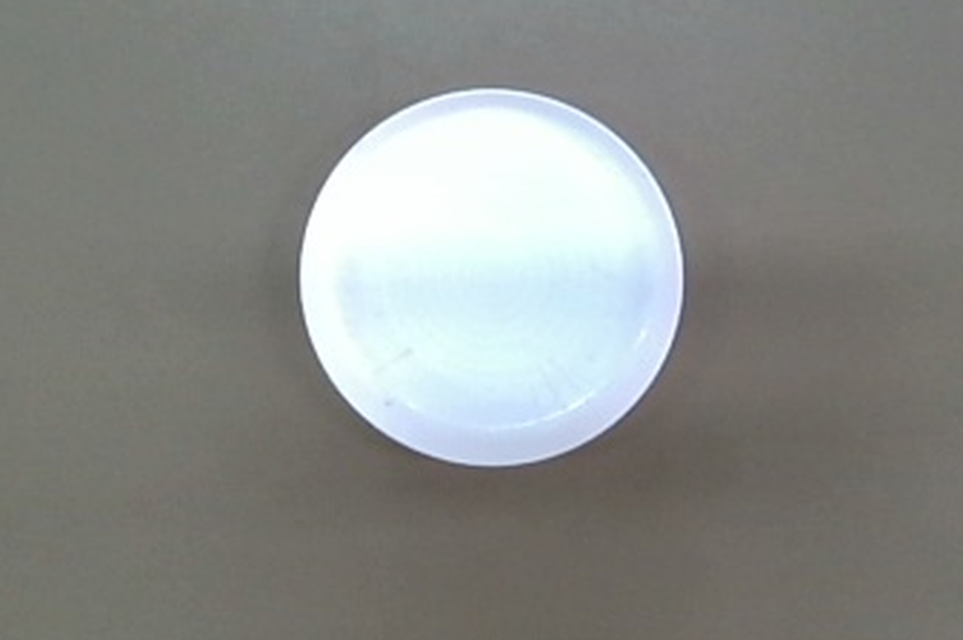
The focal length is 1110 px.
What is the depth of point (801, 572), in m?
0.582
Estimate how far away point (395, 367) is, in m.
0.558
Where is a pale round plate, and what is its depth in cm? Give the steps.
Location: (495, 250)
Edge pixels: (301, 277), (681, 277)
Apparent size = 681 − 301 = 380 px
True size ≈ 18.4 cm
Distance from the camera = focal length × true size / apparent size = 1110 × 18.4 / 380 = 53.7 cm
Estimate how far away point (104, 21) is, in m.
0.532
